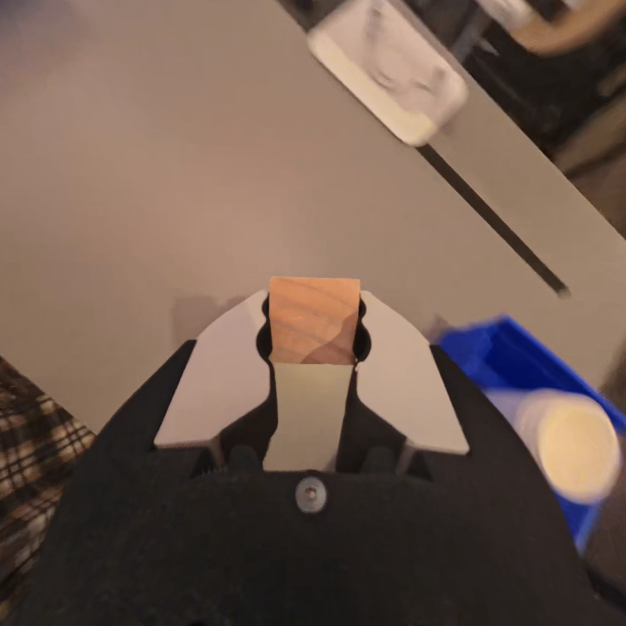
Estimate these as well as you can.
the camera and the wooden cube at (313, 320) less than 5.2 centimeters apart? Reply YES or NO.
NO
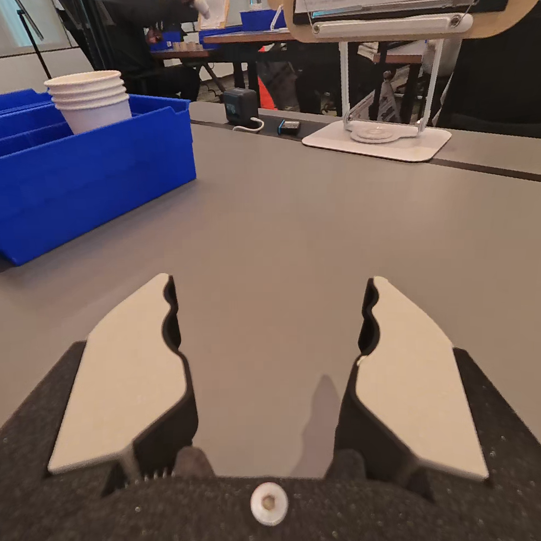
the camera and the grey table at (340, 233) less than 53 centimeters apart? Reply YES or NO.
YES
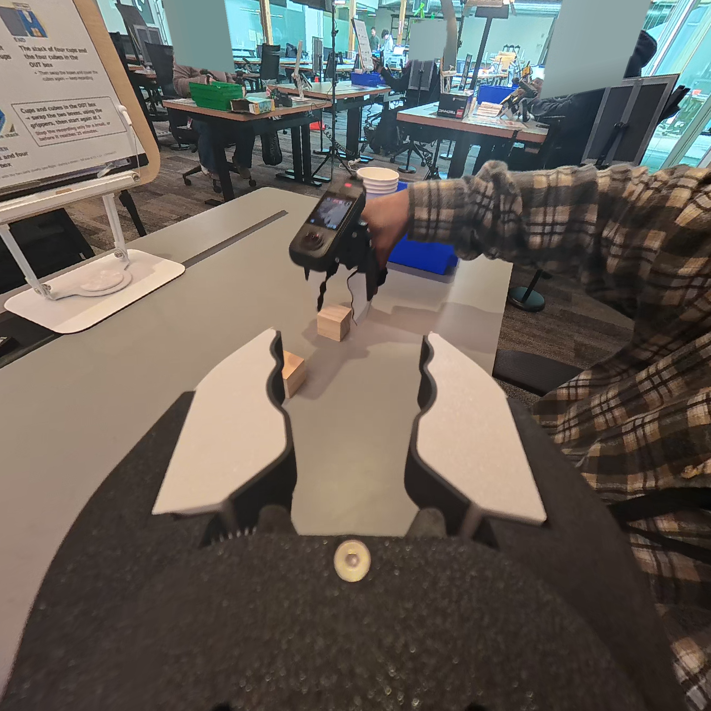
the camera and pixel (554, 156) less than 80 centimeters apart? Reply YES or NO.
NO
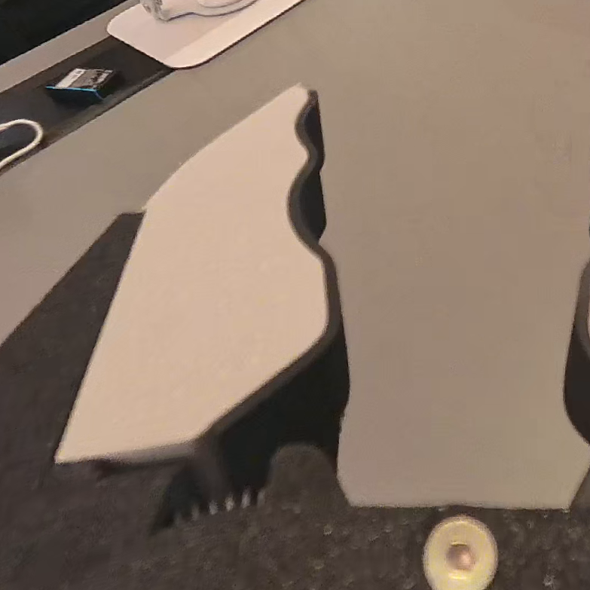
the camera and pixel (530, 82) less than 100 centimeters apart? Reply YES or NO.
YES
